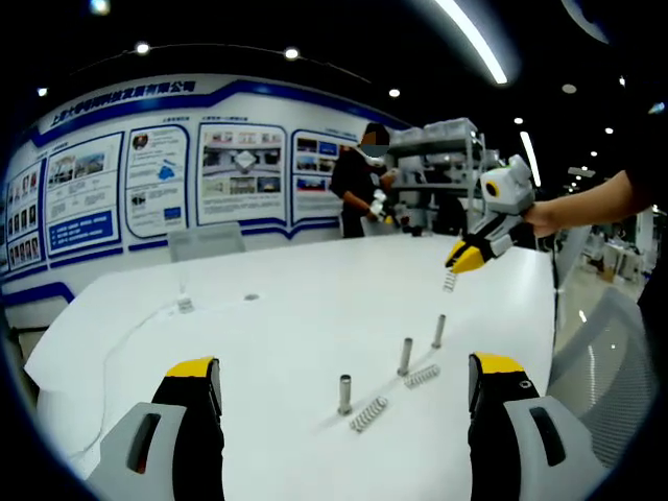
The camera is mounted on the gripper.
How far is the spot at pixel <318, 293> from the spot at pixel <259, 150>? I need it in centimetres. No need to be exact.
201 centimetres.

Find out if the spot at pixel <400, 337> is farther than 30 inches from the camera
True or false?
False.

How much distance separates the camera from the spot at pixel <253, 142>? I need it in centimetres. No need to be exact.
193 centimetres.

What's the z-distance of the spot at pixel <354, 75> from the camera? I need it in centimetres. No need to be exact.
235 centimetres.

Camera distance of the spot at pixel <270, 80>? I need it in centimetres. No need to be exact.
183 centimetres.

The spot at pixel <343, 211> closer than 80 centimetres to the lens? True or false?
False.

